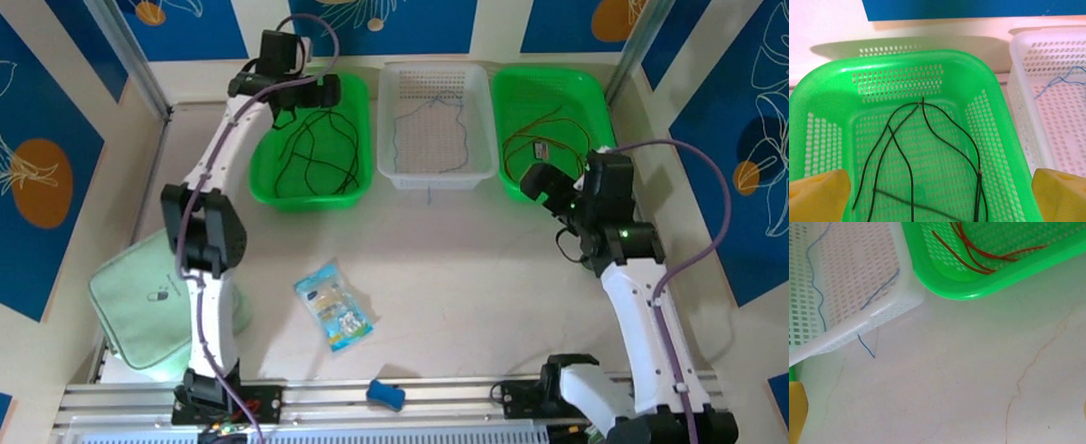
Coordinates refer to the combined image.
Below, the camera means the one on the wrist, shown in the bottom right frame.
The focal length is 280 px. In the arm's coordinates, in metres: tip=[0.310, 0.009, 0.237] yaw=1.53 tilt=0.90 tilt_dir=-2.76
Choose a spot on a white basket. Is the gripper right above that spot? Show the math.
White basket: pixel (836, 333)
Where the gripper would land: (1047, 395)
Gap right in the picture ~ -0.190 m
Gap up in the picture ~ 0.061 m
Picture right, in the arm's axes = (cos(yaw), sin(yaw)) = (cos(1.53), sin(1.53)) = (0.041, 0.999)
Picture up, in the arm's axes = (-sin(yaw), cos(yaw)) = (-0.999, 0.041)
Move = gap right * picture right + gap up * picture up = -0.190 * (0.041, 0.999) + 0.061 * (-0.999, 0.041) = (-0.069, -0.187) m
Target = tip + move = (0.310, 0.009) + (-0.069, -0.187) = (0.241, -0.178) m
Distance to move = sqrt((-0.069)**2 + (-0.187)**2) = 0.199 m
Lined up (within 0.02 m)? 0.199 >= 0.02, so no
